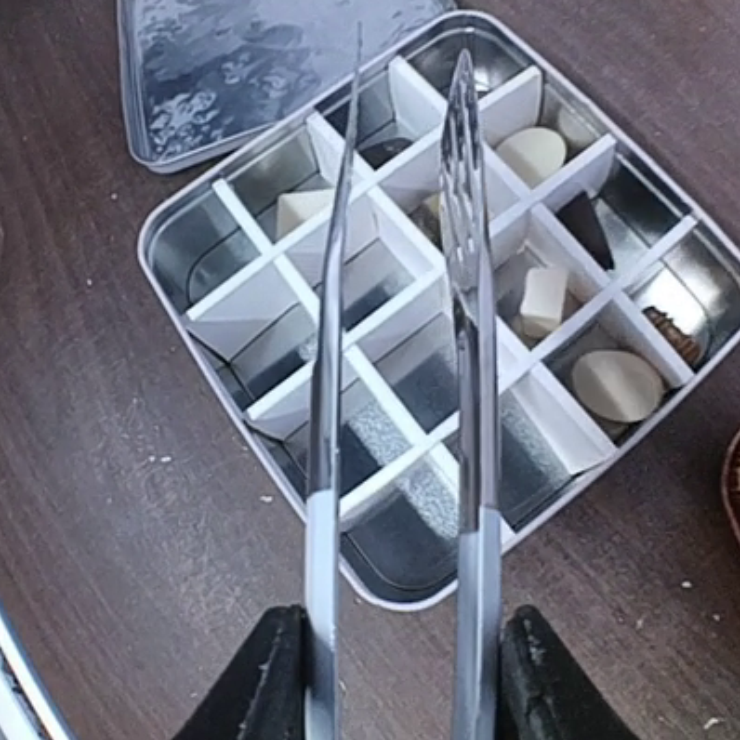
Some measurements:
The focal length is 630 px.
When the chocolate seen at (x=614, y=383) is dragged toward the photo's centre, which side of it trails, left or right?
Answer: Right
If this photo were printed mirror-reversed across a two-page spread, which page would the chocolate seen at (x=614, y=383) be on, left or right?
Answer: Left
